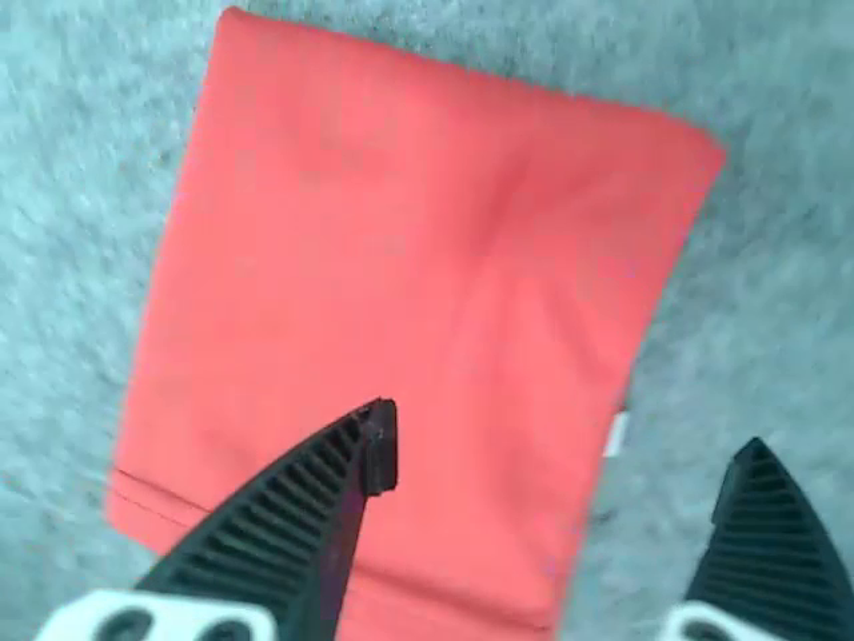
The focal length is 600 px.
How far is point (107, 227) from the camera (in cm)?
20.9
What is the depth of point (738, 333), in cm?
18.1
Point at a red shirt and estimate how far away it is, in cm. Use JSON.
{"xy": [415, 293], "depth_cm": 19.4}
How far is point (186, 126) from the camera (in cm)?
19.7
